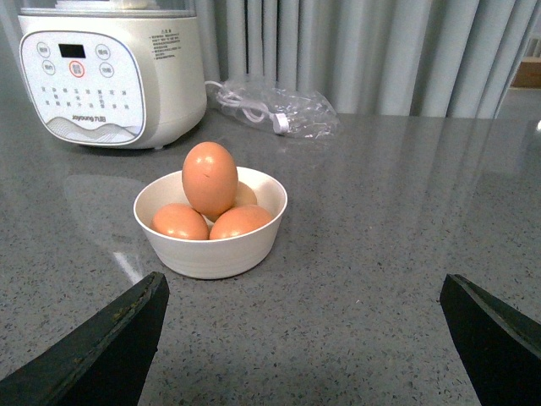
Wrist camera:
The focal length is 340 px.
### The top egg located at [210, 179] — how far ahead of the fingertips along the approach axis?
around 14.5 cm

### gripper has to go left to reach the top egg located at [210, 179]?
yes

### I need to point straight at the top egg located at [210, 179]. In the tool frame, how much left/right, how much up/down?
left 5.2 cm and down 3.5 cm

